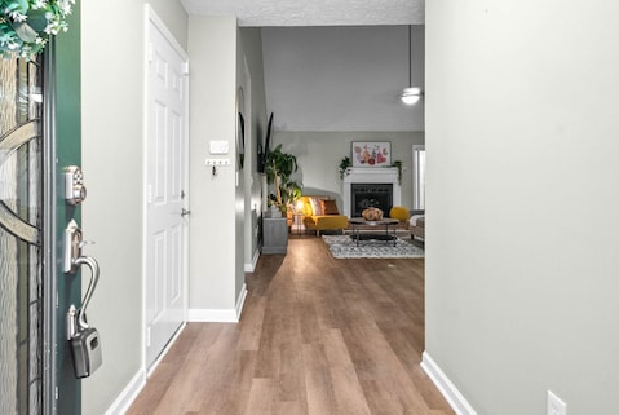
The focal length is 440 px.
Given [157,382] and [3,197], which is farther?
[157,382]

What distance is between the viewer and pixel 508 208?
1683 mm

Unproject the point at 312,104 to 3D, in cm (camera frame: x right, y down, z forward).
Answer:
(4, -220, 931)

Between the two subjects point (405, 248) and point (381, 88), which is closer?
point (405, 248)

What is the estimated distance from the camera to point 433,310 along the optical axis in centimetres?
261

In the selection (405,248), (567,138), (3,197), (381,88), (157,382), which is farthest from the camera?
(381,88)

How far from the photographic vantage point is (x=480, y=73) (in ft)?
6.26

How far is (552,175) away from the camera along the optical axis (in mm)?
1402

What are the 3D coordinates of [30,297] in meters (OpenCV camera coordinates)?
(-0.77, 0.25, 1.19)

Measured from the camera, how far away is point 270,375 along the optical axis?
2.54 meters

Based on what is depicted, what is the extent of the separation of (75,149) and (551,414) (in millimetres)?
1723

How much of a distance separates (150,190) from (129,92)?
585mm

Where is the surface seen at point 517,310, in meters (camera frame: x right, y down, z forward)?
(0.73, 0.36, 1.64)

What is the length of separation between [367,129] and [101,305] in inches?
363

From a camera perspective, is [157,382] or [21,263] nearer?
[21,263]

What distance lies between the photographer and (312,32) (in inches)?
294

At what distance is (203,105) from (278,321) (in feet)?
5.91

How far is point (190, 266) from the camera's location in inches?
137

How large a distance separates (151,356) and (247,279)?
242 centimetres

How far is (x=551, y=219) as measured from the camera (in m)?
1.42

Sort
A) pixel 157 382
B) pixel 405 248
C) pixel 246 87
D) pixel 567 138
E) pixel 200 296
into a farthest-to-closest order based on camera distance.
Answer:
pixel 405 248 > pixel 246 87 > pixel 200 296 > pixel 157 382 > pixel 567 138

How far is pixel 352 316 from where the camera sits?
370 cm

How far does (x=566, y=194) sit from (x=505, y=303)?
1.81 feet
